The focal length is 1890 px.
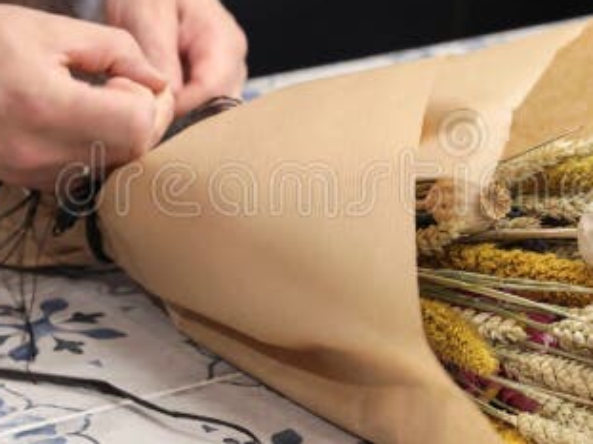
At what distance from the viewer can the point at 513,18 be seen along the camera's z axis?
3568 mm

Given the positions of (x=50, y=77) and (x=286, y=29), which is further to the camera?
(x=286, y=29)

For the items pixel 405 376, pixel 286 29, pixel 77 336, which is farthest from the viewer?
pixel 286 29

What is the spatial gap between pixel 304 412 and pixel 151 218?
163 millimetres

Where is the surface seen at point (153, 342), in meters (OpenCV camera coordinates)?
(-0.09, 0.08, 1.25)

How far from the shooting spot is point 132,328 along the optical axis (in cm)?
127

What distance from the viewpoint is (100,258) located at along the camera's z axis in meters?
1.32

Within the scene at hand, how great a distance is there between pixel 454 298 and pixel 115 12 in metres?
0.49

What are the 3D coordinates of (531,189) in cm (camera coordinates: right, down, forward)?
(14, -2, 113)

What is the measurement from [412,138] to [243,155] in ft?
0.40

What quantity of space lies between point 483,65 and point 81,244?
0.32 meters

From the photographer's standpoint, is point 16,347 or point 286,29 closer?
point 16,347

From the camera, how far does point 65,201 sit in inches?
50.5

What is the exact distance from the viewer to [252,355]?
119 centimetres

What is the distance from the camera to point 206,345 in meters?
1.22

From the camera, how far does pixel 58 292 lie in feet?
4.33

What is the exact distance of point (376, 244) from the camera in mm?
1060

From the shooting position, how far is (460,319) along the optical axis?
1.08 m

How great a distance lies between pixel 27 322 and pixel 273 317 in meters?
0.22

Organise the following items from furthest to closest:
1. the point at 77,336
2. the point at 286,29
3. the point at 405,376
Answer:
1. the point at 286,29
2. the point at 77,336
3. the point at 405,376

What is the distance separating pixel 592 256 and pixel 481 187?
80mm

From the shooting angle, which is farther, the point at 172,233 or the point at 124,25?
the point at 124,25

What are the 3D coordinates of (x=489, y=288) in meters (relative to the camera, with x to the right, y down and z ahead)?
(0.11, 0.04, 1.08)
